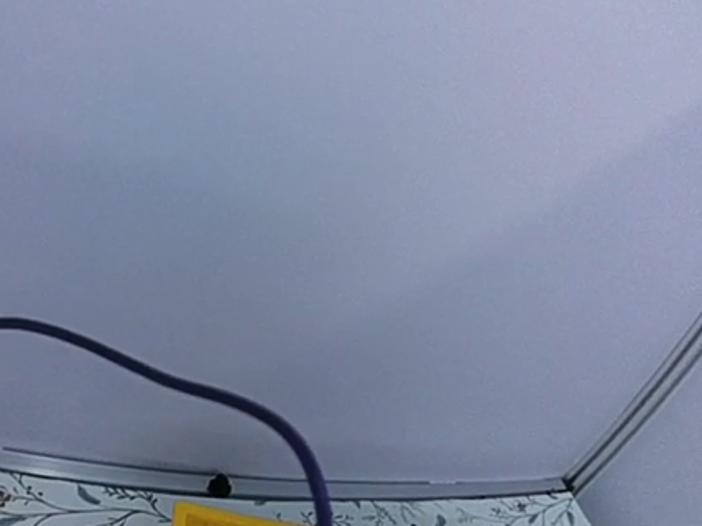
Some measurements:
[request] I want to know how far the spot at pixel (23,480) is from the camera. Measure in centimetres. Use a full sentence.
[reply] The depth of the spot at pixel (23,480) is 39.1 centimetres.
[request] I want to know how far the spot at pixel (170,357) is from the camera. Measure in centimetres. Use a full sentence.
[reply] The depth of the spot at pixel (170,357) is 42.7 centimetres.
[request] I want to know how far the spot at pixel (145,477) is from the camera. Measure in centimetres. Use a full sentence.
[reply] The depth of the spot at pixel (145,477) is 47.3 centimetres.
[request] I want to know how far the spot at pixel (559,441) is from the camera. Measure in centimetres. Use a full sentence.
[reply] The depth of the spot at pixel (559,441) is 71.7 centimetres.
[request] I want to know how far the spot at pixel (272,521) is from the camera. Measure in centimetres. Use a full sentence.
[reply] The depth of the spot at pixel (272,521) is 39.8 centimetres.
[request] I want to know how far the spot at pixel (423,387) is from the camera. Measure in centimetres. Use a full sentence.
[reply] The depth of the spot at pixel (423,387) is 54.5 centimetres.
